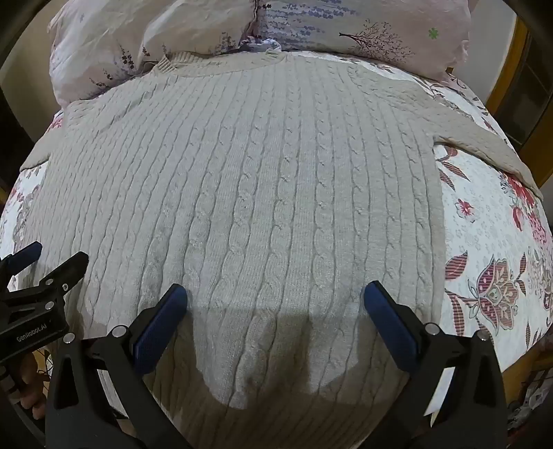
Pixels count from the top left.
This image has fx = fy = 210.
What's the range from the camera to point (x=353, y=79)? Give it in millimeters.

206 millimeters.

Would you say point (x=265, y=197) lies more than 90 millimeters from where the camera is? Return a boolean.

True

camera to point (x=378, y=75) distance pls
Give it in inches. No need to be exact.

8 inches.

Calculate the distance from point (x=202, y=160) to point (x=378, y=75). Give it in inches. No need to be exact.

10 inches.

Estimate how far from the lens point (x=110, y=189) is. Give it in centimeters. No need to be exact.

14 centimeters.

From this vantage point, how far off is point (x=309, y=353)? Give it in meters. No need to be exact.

0.09 meters.

